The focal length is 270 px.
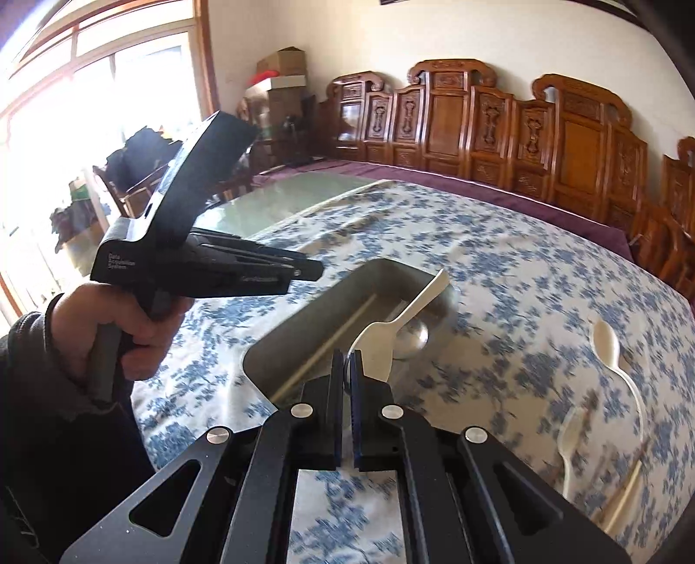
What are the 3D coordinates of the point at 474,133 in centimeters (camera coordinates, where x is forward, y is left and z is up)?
(103.6, -63.2, 78.3)

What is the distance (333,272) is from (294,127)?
5.464 ft

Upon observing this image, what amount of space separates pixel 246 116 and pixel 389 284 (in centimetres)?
200.7

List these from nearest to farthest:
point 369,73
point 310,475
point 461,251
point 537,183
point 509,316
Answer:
point 310,475 → point 509,316 → point 461,251 → point 537,183 → point 369,73

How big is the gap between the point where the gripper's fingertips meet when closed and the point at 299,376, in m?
0.147

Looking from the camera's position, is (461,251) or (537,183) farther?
(537,183)

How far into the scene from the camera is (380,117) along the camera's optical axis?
4.529ft

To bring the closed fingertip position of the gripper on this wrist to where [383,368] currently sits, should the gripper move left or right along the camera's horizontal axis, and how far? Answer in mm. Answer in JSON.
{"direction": "right", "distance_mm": 20}

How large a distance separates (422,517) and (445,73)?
63.21 inches

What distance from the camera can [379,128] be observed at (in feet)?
4.642

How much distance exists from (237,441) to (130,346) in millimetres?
134

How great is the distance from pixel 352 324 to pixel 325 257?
0.552 feet

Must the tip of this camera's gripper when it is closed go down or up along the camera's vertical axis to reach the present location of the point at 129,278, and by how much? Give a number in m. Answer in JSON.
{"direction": "up", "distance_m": 0.044}

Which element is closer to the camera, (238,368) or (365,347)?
(365,347)

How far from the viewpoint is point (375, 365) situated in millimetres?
148

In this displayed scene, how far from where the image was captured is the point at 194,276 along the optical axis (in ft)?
0.402

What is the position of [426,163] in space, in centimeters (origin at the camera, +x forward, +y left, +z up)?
(129.2, -44.0, 70.4)

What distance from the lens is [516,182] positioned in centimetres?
98.0

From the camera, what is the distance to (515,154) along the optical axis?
36.64 inches

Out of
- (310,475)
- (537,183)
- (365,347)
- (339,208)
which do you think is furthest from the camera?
(537,183)

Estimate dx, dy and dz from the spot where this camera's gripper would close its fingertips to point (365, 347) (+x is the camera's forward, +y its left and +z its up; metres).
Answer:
(0.020, -0.010, 0.006)

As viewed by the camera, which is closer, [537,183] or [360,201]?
[360,201]

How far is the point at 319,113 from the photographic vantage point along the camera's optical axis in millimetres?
1707

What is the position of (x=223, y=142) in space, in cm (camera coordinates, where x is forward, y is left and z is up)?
(11.5, 6.5, 8.0)

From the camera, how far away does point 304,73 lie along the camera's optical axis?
63.08 inches

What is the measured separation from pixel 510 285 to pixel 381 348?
0.946ft

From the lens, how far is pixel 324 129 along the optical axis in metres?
1.732
